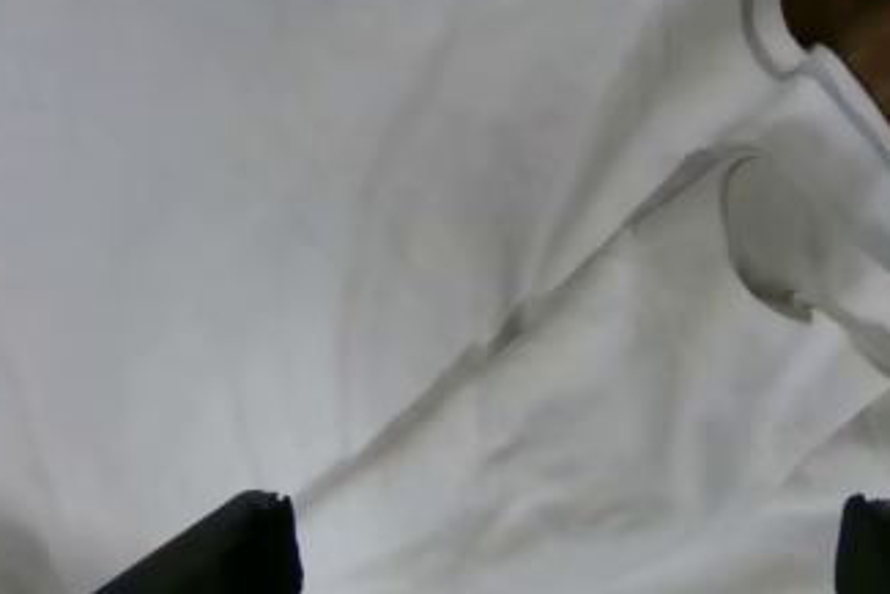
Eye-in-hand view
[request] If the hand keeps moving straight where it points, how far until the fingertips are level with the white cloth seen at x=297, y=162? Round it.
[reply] 14 centimeters along the approach axis.
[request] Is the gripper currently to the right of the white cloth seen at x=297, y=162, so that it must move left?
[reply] Yes.
